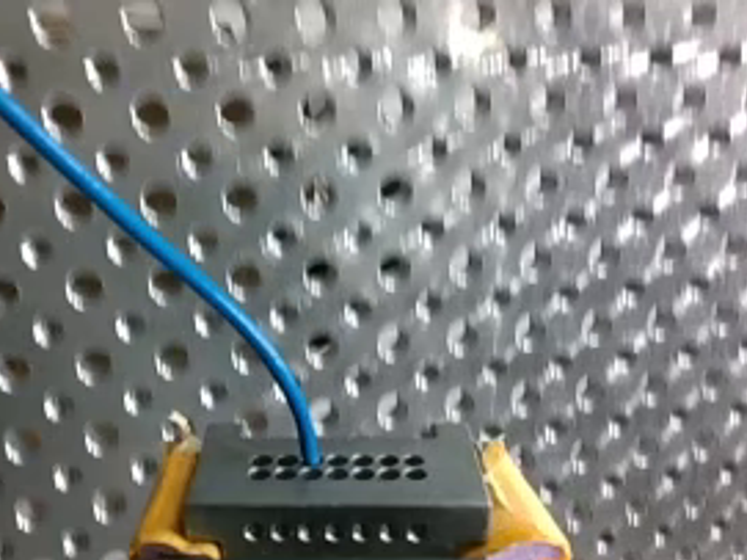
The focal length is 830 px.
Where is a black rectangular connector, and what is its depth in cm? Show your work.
Pixel: (340, 481)
Opposite edges: (188, 491), (486, 491)
Size in pixels = 486 - 188 = 298 px
Physical size ≈ 4.1 cm
Distance = focal length * physical size / size in pixels = 830 * 4.1 / 298 = 11.4 cm
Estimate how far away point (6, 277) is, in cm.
20.4
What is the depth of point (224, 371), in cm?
22.2
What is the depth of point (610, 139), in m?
0.221
